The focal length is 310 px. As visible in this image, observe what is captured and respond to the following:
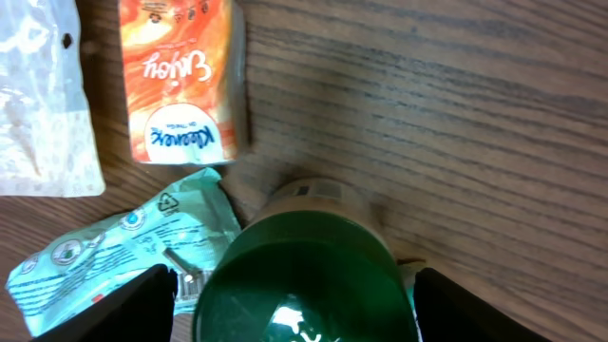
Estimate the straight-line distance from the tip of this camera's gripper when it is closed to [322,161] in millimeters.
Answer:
80

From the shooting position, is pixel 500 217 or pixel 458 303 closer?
pixel 458 303

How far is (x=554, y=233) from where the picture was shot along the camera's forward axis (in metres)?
0.16

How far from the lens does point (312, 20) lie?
0.15m

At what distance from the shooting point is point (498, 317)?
6.4 centimetres

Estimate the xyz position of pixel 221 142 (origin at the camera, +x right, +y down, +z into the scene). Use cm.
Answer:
(-3.5, -1.2, 13.6)

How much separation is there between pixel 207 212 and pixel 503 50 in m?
0.16

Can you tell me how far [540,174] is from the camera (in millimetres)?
154

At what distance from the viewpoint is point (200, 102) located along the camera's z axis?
13.3 cm

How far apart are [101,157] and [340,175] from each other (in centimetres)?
13.7

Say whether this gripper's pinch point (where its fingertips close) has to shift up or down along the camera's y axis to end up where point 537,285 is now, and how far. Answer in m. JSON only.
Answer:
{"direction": "down", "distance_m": 0.027}

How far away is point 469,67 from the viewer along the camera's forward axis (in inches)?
5.88

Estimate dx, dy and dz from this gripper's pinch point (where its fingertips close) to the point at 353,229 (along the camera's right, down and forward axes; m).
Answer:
(0.016, -0.016, 0.001)

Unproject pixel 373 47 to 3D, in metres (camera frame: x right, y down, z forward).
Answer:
(0.036, -0.060, 0.152)

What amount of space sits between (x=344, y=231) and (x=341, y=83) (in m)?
0.09

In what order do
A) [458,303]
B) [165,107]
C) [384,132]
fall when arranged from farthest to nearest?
1. [384,132]
2. [165,107]
3. [458,303]

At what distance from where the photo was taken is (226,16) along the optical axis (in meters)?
0.13

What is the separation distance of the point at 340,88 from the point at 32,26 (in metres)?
0.15

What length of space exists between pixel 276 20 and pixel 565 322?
0.725 feet

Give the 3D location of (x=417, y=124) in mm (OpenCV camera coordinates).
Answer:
(59, -23, 156)

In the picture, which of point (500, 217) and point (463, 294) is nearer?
point (463, 294)

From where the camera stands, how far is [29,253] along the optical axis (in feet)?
0.63

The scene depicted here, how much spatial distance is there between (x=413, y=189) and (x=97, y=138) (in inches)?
6.99

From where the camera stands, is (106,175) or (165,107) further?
(106,175)

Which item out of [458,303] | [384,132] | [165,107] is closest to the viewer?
[458,303]

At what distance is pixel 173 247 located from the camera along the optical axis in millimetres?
154

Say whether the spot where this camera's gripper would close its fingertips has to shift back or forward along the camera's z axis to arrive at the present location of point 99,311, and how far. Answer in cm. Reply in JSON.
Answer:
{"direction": "back", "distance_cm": 3.1}
